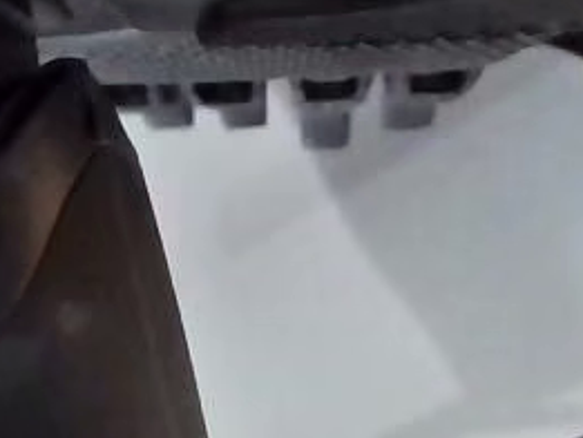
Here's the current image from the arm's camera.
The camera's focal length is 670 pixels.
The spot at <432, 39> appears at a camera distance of 67 millimeters.
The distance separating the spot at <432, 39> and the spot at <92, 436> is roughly 51 millimeters.
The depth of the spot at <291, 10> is 62 millimeters.
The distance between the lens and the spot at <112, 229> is 67 millimeters.
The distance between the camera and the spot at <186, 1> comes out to 59 millimeters.
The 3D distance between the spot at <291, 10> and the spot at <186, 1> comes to 10 millimeters.
